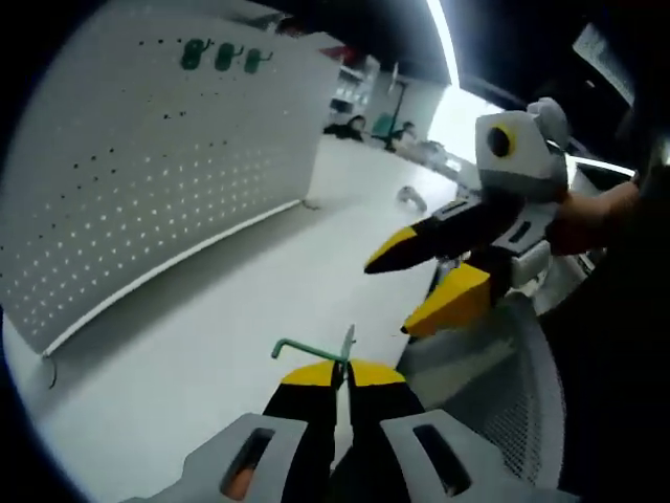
When the spot at (434, 144) and the spot at (265, 239) are compared by camera distance, the farther is the spot at (434, 144).
When the spot at (465, 111) and the spot at (365, 155) are compared by camera distance, the farther is the spot at (465, 111).
When the spot at (313, 134) and the spot at (412, 236) are compared by camera distance, the farther is the spot at (313, 134).
The distance from the spot at (412, 236) to the spot at (465, 111) is 5.5 meters.
A string stretched from the spot at (313, 134) to the spot at (434, 144) would measure 3.8 meters.
